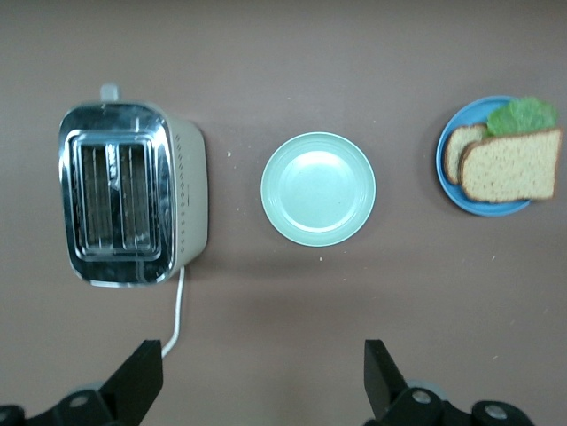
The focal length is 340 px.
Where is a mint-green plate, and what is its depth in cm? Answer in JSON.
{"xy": [317, 190], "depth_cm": 61.8}
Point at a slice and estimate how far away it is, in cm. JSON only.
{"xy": [505, 169], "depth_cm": 55.2}
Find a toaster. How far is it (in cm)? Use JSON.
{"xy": [133, 163], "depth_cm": 48.9}
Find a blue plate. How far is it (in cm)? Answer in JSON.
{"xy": [475, 113], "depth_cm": 58.5}
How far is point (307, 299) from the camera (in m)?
0.651
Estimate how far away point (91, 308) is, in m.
0.675
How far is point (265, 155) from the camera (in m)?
0.623
